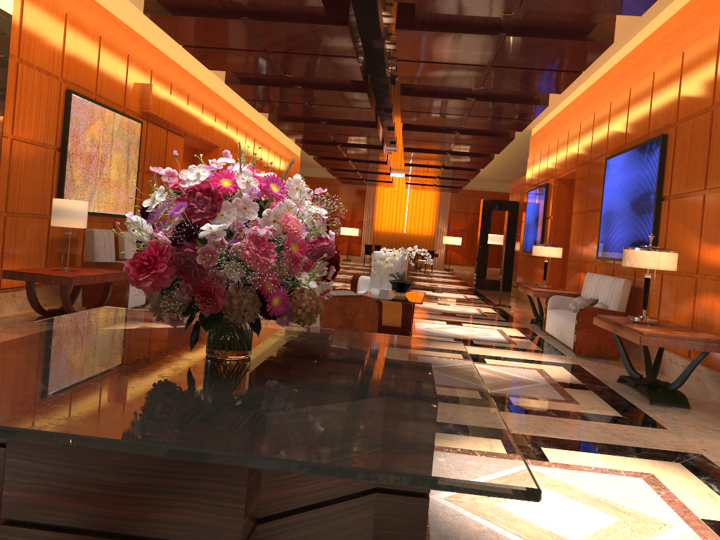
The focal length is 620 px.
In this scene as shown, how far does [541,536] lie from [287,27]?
5501 mm

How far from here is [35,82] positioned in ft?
22.1

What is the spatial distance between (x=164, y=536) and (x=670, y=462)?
3.31 meters

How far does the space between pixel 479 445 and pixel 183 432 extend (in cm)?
60

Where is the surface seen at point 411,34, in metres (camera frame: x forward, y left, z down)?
(6.42, -0.53, -2.17)

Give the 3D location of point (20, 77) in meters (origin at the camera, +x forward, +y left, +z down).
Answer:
(6.48, 3.53, -1.74)

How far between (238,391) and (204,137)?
10.8 meters

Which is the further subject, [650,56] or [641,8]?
[650,56]

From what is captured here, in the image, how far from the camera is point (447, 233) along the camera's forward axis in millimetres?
28683

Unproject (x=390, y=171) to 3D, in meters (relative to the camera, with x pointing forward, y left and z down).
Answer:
(20.75, -1.02, -2.46)

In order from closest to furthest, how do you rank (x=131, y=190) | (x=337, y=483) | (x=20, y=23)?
(x=337, y=483) → (x=20, y=23) → (x=131, y=190)

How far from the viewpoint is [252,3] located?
6219 millimetres

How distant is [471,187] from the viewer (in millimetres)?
28628

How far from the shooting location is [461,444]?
1.29m

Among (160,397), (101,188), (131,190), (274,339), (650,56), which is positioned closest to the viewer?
(160,397)

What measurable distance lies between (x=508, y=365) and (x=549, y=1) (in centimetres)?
341

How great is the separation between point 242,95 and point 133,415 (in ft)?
30.8

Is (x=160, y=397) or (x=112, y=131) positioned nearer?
(x=160, y=397)

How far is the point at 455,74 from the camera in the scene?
781 centimetres

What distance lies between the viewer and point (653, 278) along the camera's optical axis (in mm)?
6932

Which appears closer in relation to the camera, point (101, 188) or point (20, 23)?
point (20, 23)

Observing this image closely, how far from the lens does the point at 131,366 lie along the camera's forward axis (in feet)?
5.61

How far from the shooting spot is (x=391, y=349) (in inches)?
91.6
